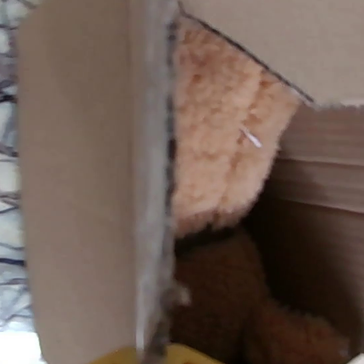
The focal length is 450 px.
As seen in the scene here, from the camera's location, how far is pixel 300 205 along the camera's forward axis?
0.821 ft

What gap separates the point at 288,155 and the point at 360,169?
4.9 centimetres

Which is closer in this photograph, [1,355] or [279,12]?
[279,12]

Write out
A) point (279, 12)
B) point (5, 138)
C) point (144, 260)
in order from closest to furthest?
point (144, 260) < point (279, 12) < point (5, 138)

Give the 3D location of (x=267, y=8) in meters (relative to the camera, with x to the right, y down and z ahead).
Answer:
(0.029, -0.057, 0.139)

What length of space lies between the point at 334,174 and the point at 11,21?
0.226 metres

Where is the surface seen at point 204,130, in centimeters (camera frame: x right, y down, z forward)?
(0.9, -2.1, 17.8)

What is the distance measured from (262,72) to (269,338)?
0.131 m

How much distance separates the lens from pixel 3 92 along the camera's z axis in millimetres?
276

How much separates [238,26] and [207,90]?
45mm

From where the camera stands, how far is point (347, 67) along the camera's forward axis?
0.510 ft

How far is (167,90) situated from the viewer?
0.212 ft

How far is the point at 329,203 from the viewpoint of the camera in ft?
0.763

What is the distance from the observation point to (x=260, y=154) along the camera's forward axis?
0.196m

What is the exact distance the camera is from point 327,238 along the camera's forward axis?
0.236 m

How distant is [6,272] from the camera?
0.956ft

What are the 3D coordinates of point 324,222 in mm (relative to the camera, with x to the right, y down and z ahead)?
(78, 23, 236)

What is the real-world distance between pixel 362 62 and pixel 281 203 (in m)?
0.116

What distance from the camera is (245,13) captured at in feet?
0.432

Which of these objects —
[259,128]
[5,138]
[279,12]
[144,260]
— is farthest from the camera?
[5,138]

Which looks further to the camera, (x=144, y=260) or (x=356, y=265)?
(x=356, y=265)

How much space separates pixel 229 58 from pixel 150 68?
0.367ft

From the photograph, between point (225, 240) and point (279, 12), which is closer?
point (279, 12)
